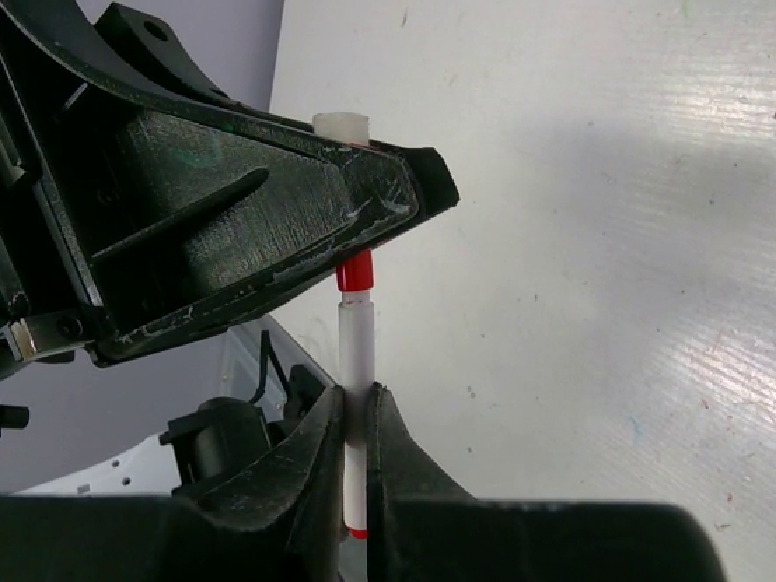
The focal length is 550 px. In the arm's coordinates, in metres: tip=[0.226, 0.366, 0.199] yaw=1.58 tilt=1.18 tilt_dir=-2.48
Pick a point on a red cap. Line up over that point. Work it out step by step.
Red cap: pixel (356, 272)
Where the gripper would land: (704, 360)
Error right in the image ~ 0.015 m (measured in the arm's xy plane; from this camera angle, the point appears left of the landing spot)
Error up in the image ~ 0.034 m
Image right, in the arm's axes = (cos(yaw), sin(yaw)) = (cos(1.58), sin(1.58)) = (-0.009, 1.000)
Image up, in the arm's axes = (-sin(yaw), cos(yaw)) = (-1.000, -0.009)
Move = error right * image right + error up * image up = 0.015 * (-0.009, 1.000) + 0.034 * (-1.000, -0.009) = (-0.034, 0.015) m
New position = tip + move = (0.226, 0.366) + (-0.034, 0.015) = (0.192, 0.381) m
Distance to move = sqrt((-0.034)**2 + 0.015**2) = 0.037 m
Already lined up (within 0.02 m)? 0.037 >= 0.02, so no
